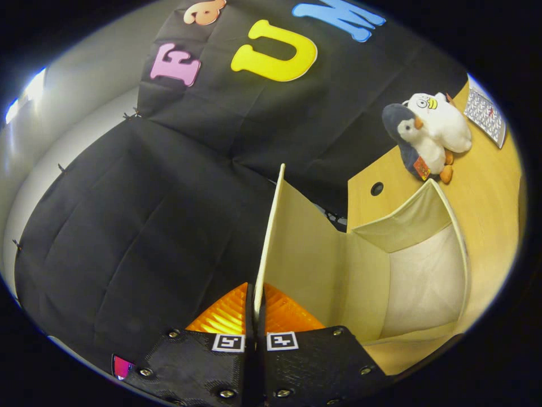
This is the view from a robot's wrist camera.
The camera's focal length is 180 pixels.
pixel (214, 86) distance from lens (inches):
25.4
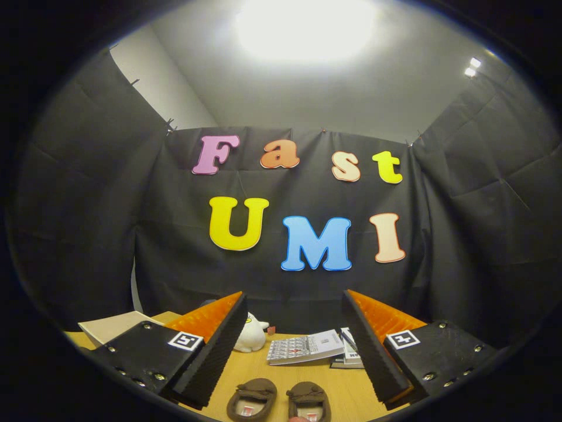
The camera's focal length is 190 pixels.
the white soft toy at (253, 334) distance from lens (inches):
20.3
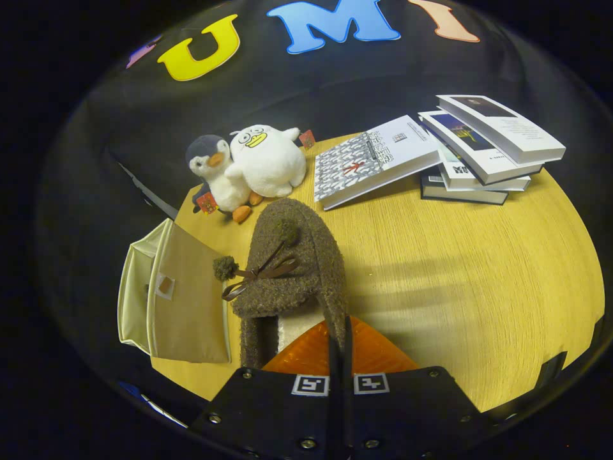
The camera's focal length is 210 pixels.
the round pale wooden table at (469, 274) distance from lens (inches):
9.1
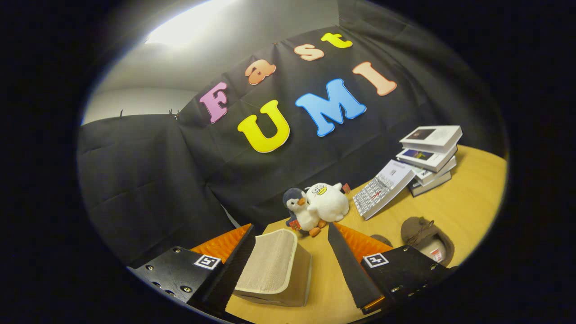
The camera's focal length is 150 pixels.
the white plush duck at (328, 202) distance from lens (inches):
21.3
